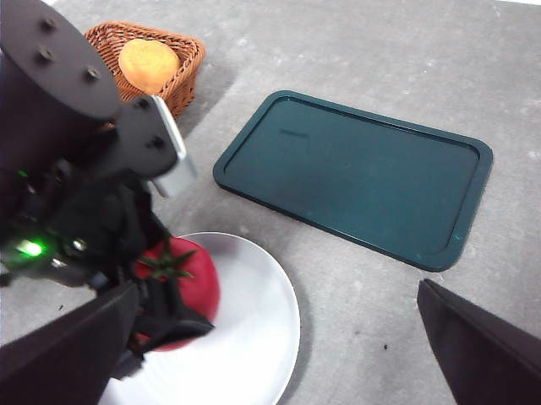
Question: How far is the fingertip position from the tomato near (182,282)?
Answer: approximately 15.3 cm

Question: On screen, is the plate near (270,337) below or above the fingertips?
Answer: below

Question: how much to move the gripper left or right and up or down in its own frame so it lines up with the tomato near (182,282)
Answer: left: 6.5 cm / down: 7.3 cm

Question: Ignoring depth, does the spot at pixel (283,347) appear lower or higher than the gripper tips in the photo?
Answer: lower

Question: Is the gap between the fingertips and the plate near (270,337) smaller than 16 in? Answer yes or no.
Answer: yes

